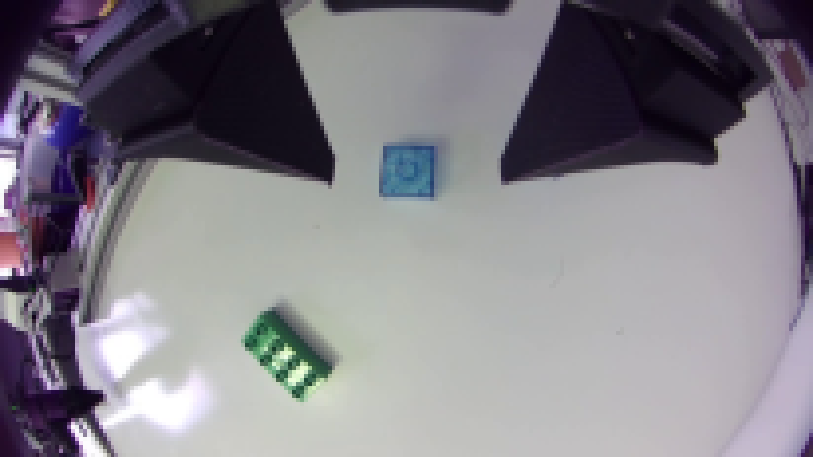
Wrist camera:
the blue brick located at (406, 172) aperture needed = 3.0 cm
